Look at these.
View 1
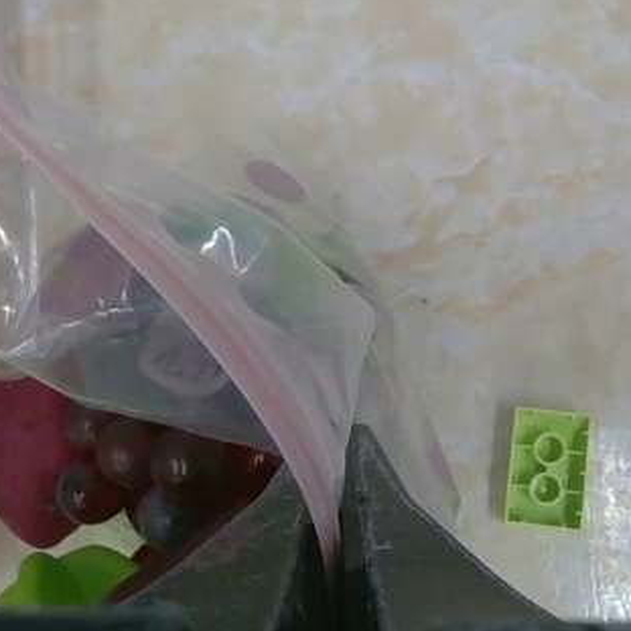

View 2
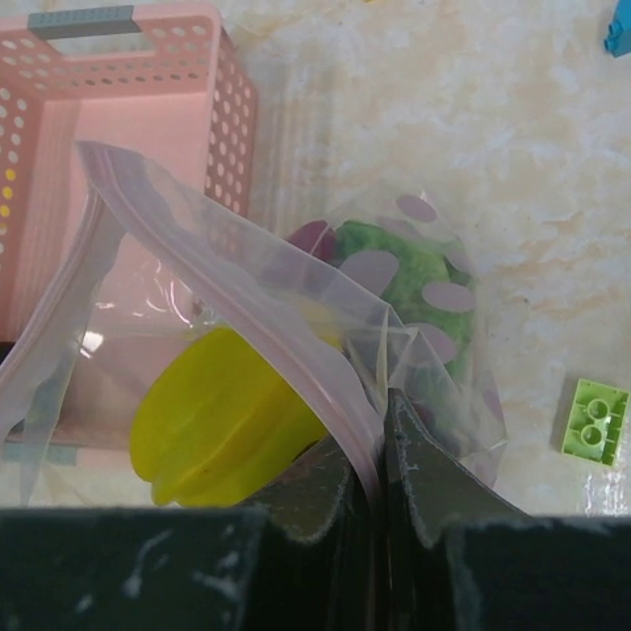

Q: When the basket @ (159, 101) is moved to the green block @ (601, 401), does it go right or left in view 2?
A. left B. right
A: B
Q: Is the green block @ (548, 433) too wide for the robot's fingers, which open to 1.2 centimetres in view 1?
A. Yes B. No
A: A
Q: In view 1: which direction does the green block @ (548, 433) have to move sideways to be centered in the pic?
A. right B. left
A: B
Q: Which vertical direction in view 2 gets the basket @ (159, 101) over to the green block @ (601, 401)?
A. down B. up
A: A
